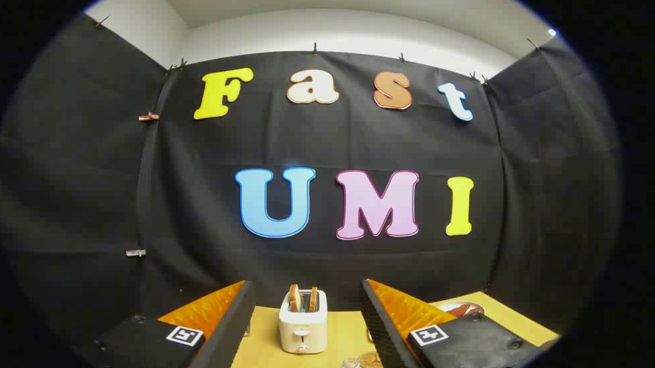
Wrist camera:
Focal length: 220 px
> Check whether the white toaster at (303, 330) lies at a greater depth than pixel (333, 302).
no
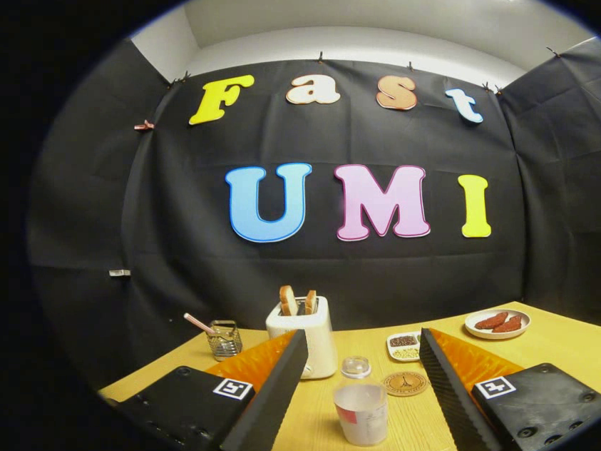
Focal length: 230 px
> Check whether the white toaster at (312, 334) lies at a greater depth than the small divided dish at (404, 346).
no
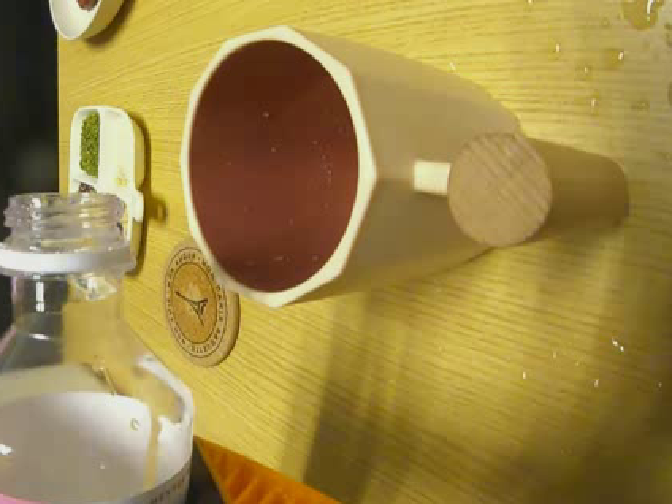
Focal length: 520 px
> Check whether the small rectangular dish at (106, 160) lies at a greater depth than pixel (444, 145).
yes
